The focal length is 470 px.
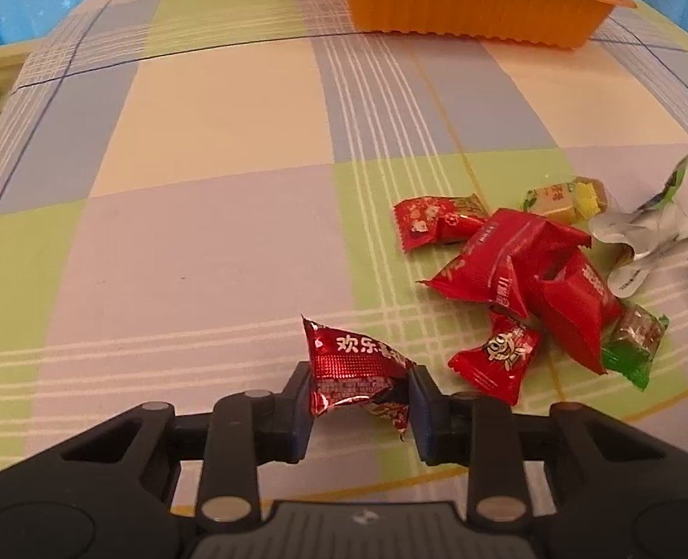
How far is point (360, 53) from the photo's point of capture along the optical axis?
13.26 inches

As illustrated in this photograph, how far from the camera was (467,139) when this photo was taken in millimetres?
271

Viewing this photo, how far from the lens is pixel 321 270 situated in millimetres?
211

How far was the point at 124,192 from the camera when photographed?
242 mm

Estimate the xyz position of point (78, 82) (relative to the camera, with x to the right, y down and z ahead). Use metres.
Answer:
(-0.224, -0.161, 0.322)

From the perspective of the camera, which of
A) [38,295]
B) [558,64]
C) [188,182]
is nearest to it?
[38,295]

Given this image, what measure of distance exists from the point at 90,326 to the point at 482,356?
168mm

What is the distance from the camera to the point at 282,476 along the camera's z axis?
156 millimetres

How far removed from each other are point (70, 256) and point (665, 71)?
0.527 m

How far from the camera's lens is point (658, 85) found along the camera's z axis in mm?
338

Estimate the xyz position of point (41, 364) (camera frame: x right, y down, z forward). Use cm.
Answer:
(-13.6, 3.9, 17.8)

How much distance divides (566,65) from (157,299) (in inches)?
14.44

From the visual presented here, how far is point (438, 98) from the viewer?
29.9cm

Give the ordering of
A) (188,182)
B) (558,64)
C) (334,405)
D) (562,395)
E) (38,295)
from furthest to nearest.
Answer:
(558,64) → (188,182) → (38,295) → (562,395) → (334,405)

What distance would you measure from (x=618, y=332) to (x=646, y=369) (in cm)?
2.2

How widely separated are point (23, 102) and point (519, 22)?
426 millimetres

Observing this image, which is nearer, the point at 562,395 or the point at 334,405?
the point at 334,405

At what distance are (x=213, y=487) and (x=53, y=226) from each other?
22.3 centimetres

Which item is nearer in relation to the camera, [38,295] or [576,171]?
[38,295]

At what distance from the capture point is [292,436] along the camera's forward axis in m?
0.095

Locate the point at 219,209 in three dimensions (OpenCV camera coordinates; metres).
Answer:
(-0.064, -0.036, 0.234)

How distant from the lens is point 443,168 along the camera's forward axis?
25.4 centimetres

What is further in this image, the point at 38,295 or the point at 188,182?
the point at 188,182
